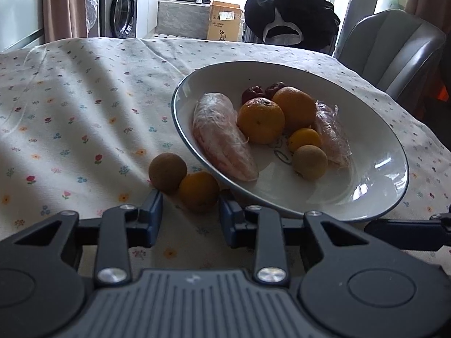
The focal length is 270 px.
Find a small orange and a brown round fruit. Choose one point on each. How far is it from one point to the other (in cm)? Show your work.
Small orange: pixel (198, 191), depth ≈ 16.2 cm
Brown round fruit: pixel (167, 167), depth ≈ 17.2 cm
Difference across the image ≈ 2.3 cm
Depth difference = 17.2 - 16.2 = 1.0 cm
Straight-line distance = √(difference across the image² + depth difference²) = √(2.3² + 1.0²) = 2.5 cm
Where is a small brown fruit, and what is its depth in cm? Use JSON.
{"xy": [309, 162], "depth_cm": 18.8}
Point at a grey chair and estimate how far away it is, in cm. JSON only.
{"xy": [393, 52], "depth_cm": 76.8}
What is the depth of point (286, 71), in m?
0.282
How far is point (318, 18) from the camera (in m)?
1.013
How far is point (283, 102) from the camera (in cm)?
22.8
